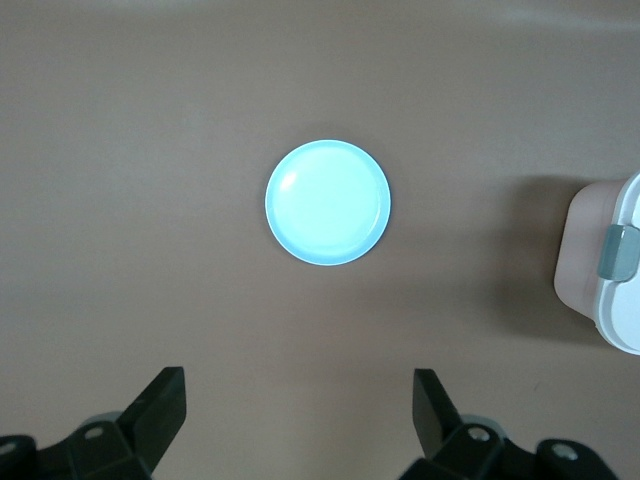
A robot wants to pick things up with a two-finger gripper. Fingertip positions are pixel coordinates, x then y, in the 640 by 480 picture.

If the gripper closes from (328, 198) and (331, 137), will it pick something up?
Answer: Yes

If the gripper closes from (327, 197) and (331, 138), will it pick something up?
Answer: Yes

